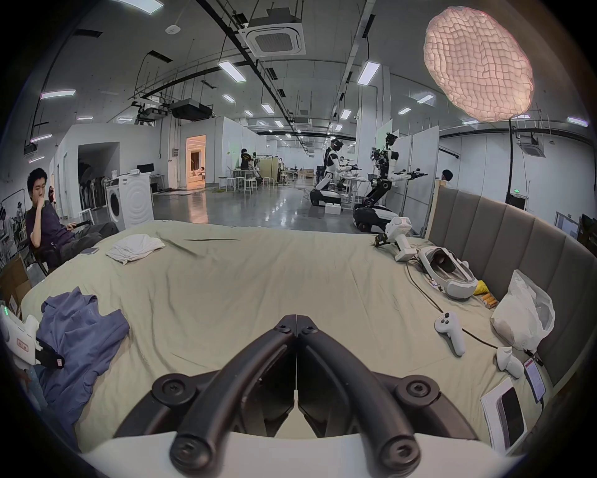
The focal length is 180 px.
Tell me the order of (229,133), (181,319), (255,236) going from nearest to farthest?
(181,319), (255,236), (229,133)

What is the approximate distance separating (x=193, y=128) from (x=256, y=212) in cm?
554.8

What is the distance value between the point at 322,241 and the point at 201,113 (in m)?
7.161

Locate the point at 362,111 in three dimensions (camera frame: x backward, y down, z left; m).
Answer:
(-4.509, -4.118, -2.060)

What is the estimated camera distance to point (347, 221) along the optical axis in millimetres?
2907

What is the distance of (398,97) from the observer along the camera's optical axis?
4.187 meters

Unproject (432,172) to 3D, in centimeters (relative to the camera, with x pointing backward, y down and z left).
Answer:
(-194.8, -95.3, -191.4)

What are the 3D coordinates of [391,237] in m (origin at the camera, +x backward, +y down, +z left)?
(-0.732, -0.008, -0.422)

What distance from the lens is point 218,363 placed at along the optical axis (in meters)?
0.244

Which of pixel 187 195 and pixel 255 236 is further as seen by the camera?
pixel 187 195

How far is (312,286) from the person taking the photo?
48.8 cm

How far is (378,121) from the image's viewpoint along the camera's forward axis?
4.509 meters

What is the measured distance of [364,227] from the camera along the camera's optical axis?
2.420 metres

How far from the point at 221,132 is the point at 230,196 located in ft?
10.463

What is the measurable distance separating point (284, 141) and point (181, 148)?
4.259m

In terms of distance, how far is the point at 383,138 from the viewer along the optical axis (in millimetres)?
3187

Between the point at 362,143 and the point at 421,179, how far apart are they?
3337 millimetres

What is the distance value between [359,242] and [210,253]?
2.185 ft

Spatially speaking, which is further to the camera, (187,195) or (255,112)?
(255,112)

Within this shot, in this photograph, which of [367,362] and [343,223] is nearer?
[367,362]

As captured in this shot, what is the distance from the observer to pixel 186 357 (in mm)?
236

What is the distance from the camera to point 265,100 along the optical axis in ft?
17.827

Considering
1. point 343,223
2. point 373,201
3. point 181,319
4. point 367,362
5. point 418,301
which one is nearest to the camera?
point 367,362
